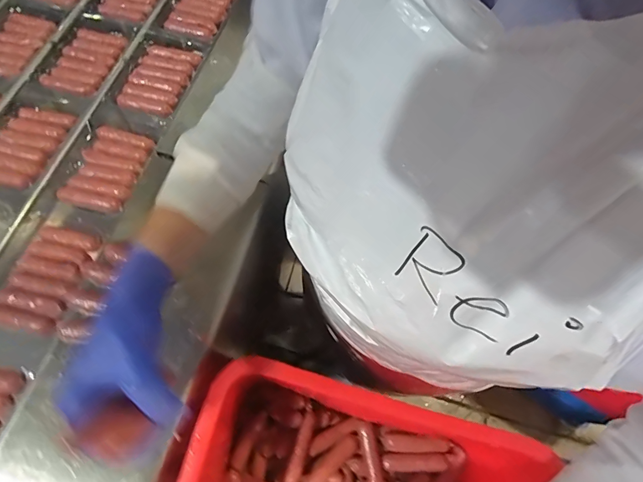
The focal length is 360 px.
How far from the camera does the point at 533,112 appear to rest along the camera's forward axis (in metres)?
0.135

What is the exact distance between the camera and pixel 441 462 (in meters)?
0.496

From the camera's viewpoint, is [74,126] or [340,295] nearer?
[340,295]

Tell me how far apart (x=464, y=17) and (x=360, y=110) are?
0.063 metres

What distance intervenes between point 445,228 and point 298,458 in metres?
0.435

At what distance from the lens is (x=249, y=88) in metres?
0.338

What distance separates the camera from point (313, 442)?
0.502 m

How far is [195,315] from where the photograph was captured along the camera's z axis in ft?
1.351

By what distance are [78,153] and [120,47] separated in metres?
0.217

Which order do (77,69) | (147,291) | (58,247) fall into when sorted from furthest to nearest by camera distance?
1. (77,69)
2. (58,247)
3. (147,291)

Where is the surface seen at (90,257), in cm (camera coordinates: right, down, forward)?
(-30.6, 2.1, 45.7)

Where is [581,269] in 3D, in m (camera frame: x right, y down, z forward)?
(0.104, 0.011, 0.153)

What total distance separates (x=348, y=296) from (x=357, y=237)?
0.050m

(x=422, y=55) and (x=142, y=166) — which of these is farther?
(x=142, y=166)

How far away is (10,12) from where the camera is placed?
615 millimetres

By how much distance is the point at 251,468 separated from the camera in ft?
1.703

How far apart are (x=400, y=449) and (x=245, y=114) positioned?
1.578ft

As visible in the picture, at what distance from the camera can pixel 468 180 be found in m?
0.158

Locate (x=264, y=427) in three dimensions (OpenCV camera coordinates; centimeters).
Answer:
(-8.2, 26.5, 50.8)

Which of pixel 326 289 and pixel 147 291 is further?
pixel 147 291

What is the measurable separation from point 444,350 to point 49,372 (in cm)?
40.1

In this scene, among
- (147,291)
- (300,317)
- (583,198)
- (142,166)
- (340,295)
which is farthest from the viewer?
(300,317)

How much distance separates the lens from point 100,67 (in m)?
0.578
